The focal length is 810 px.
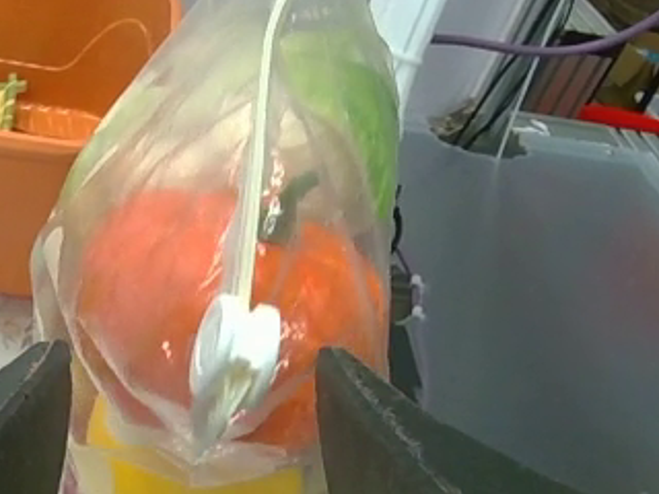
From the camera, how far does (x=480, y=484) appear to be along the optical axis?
84mm

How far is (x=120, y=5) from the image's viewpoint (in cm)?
65.7

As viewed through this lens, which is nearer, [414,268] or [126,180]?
[126,180]

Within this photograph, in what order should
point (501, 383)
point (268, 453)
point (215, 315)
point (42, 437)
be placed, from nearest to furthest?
1. point (42, 437)
2. point (215, 315)
3. point (268, 453)
4. point (501, 383)

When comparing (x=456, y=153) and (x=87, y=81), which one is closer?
(x=87, y=81)

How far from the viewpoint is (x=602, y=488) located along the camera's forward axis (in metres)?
0.611

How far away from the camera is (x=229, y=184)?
17.7 cm

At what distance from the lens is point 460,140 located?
3.044 ft

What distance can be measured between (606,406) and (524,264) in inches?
6.40

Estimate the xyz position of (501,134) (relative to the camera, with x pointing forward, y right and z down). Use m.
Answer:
(0.928, 0.185, -0.123)

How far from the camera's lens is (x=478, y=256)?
778 mm

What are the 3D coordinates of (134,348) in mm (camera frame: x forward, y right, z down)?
(168, -41, 22)

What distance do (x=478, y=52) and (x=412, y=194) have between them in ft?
0.623

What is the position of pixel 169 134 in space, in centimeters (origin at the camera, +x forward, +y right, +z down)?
(19.2, -3.8, -2.7)

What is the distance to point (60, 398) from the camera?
0.432 feet

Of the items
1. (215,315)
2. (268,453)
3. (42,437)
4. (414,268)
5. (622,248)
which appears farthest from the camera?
(622,248)

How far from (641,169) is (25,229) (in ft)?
2.471

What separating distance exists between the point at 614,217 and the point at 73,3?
594 mm

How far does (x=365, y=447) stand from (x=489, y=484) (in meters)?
0.024

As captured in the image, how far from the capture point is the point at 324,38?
21.6cm

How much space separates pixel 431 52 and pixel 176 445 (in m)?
0.788

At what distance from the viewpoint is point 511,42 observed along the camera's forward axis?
879 mm
